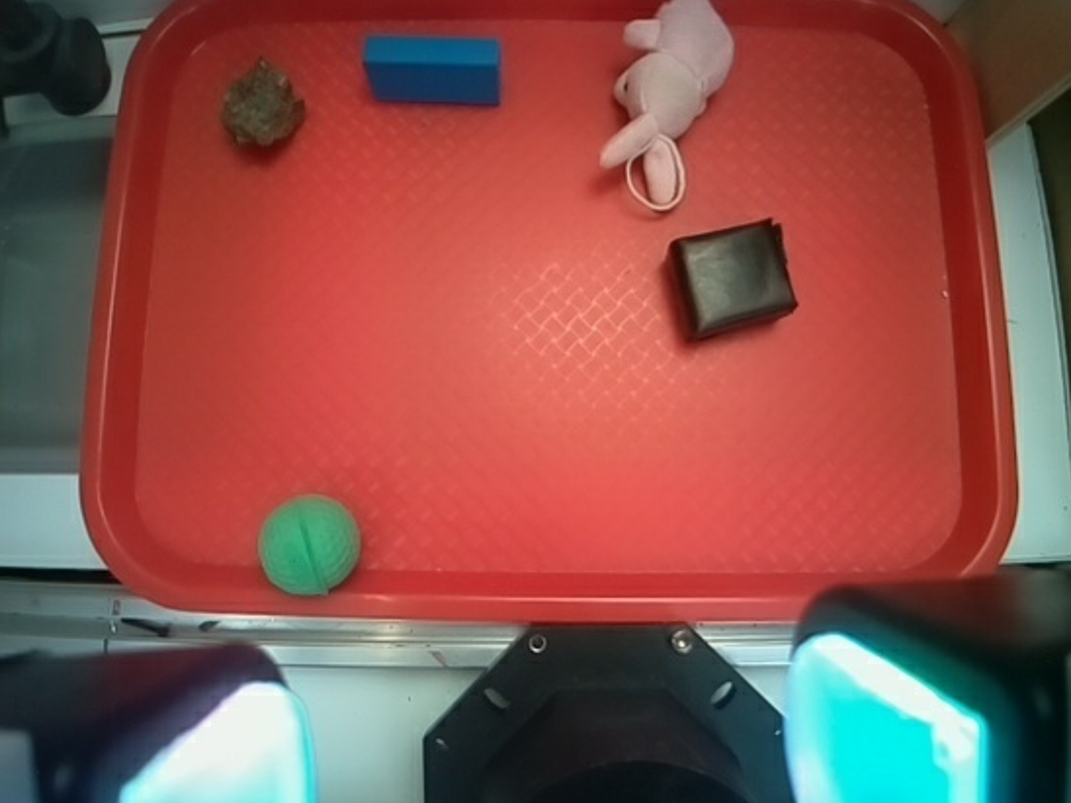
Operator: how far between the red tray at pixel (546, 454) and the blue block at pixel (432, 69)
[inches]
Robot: Approximately 7.7in.
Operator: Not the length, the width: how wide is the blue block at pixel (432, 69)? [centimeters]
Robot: Around 3.0cm, I'd say.
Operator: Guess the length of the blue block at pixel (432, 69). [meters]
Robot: Probably 0.065m.
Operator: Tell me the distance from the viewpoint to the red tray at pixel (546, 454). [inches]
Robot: About 12.3in.
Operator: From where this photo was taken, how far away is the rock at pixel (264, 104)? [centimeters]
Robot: The camera is 30.5cm from the rock at pixel (264, 104).
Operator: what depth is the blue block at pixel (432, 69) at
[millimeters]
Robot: It's about 307mm away.
